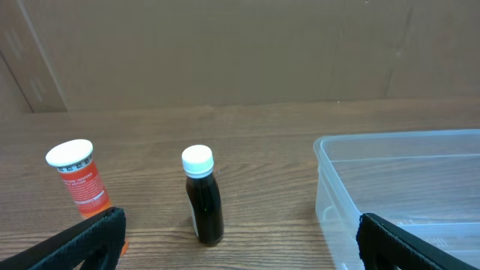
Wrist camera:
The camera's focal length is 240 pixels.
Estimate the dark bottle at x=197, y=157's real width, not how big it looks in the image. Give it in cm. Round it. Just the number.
3
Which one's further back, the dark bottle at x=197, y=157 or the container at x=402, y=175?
container
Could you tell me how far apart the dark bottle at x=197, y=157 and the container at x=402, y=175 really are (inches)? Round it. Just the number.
10
